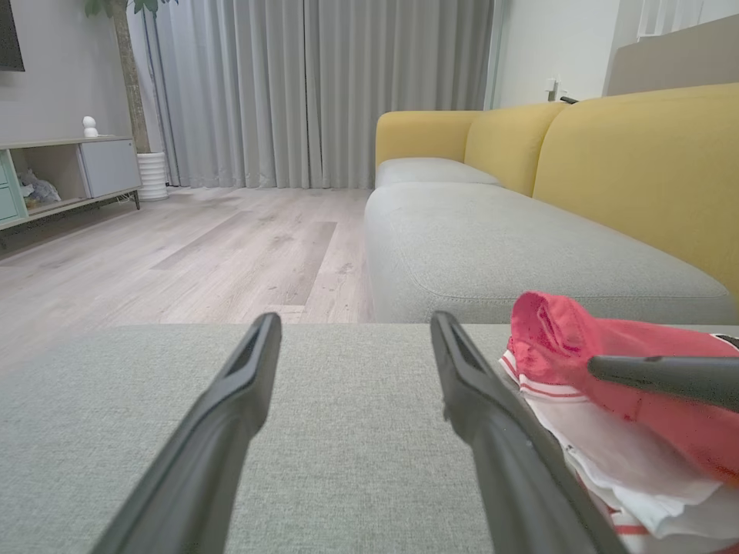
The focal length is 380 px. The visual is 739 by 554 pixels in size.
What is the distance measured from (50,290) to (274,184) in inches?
98.67

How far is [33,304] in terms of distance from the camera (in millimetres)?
1216

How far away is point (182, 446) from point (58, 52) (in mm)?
3249

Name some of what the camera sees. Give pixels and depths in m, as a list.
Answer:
- yellow backrest (692,176): 0.774 m
- pale wooden floor (168,247): 1.826 m

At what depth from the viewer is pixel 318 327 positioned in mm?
399

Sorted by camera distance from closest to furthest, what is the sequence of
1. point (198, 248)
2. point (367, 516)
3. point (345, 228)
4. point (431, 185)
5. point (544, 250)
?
1. point (367, 516)
2. point (544, 250)
3. point (431, 185)
4. point (198, 248)
5. point (345, 228)

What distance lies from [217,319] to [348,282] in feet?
1.68

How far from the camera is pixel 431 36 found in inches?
126.27

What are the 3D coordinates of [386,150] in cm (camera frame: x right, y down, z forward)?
(11.7, -92.1, 278.1)

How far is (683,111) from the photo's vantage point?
0.83m

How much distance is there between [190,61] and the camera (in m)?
3.26

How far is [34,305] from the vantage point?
1206 mm

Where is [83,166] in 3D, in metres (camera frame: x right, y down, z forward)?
(-1.652, -0.642, 2.087)

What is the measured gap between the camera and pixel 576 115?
129.8 cm

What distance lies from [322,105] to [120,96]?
162.0 cm

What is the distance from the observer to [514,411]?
7.3 centimetres

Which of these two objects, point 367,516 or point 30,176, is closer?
point 367,516

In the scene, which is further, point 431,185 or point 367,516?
point 431,185
